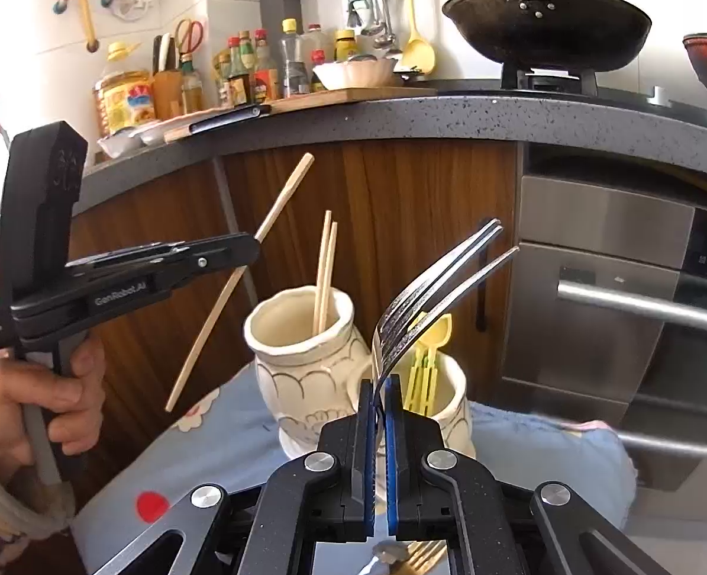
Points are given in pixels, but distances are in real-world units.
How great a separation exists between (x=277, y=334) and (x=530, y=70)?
57.7 centimetres

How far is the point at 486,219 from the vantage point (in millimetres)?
388

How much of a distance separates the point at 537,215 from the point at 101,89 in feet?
3.298

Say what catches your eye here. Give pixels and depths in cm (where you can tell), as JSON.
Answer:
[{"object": "fork", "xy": [429, 294]}, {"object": "holder", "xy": [302, 359], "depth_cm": 23.7}]

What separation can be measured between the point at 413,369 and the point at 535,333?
9.67 inches

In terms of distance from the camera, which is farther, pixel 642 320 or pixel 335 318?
pixel 642 320

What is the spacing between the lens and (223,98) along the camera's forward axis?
32.26 inches

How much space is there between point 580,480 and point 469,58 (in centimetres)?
91.2

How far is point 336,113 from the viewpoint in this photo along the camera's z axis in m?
0.388

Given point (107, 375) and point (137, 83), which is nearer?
point (107, 375)

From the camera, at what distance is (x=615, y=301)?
0.302 m

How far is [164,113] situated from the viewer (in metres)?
0.801

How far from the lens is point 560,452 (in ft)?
0.887

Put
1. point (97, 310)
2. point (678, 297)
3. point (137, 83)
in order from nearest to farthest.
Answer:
point (97, 310), point (678, 297), point (137, 83)

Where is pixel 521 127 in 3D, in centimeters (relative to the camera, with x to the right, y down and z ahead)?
(15.5, -15.3, 29.3)

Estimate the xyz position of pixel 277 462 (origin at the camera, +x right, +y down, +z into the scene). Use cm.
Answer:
(-7.7, 16.8, 31.9)

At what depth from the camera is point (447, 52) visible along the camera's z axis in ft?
2.537

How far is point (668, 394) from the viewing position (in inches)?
13.33
